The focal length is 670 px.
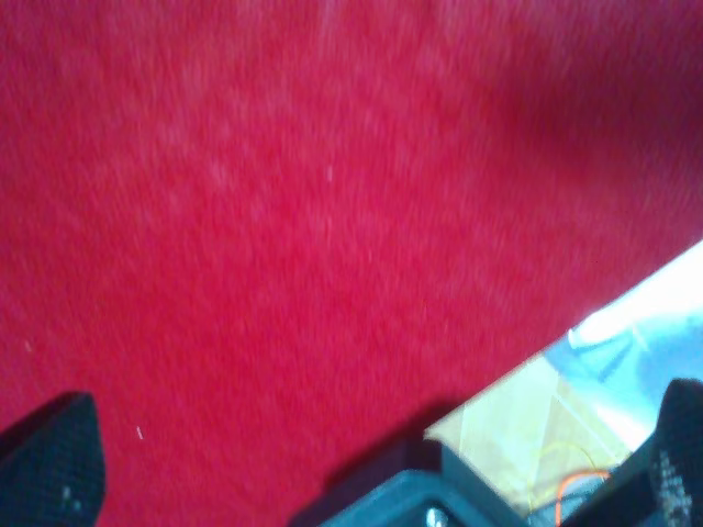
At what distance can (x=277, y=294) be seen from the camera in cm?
31.5

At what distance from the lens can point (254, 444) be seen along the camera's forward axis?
1.155 feet

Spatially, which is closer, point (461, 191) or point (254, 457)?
point (461, 191)

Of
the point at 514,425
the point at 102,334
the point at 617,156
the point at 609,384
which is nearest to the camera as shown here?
the point at 617,156

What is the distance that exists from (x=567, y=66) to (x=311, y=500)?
252mm

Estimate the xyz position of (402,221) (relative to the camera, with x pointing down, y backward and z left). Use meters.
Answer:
(-0.017, -0.295, -0.023)

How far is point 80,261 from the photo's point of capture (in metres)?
0.317

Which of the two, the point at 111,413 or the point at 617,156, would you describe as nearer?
the point at 617,156

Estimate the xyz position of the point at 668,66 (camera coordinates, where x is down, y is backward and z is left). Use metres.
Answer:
(-0.075, -0.263, -0.124)

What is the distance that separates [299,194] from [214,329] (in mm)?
83

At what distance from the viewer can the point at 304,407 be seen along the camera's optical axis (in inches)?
13.38

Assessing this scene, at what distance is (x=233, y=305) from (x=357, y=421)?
0.286 feet

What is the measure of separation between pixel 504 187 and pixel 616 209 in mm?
48

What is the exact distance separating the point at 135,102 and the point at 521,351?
20.7 centimetres

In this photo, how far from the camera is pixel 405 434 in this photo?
0.342 metres

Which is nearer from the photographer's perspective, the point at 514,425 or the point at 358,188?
the point at 358,188

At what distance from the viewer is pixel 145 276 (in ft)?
1.040

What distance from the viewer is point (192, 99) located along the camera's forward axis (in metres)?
0.282

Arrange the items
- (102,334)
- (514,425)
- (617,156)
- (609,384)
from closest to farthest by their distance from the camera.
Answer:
(617,156)
(102,334)
(609,384)
(514,425)

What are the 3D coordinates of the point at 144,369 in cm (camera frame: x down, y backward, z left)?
(5.5, -33.9, 10.4)

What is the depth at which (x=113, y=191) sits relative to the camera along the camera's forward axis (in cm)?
30.1

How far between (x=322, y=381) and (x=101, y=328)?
0.366 feet

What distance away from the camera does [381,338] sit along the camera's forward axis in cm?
32.0
